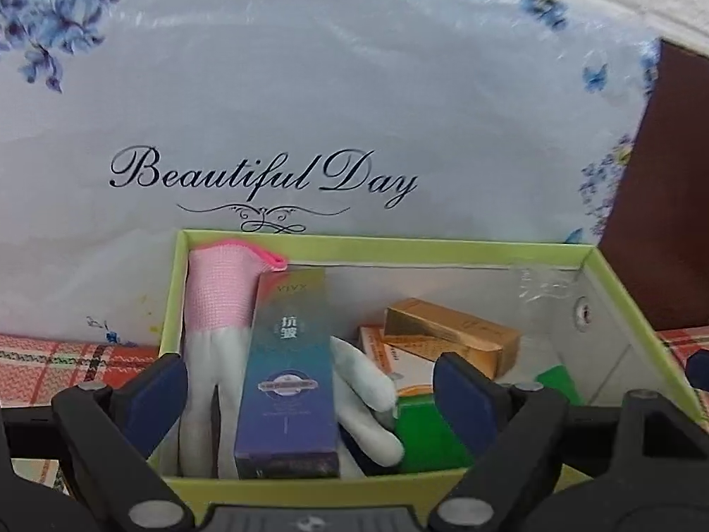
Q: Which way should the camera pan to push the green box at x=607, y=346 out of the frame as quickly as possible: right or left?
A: Left
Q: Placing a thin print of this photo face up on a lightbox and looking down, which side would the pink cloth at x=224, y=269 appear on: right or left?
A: Left
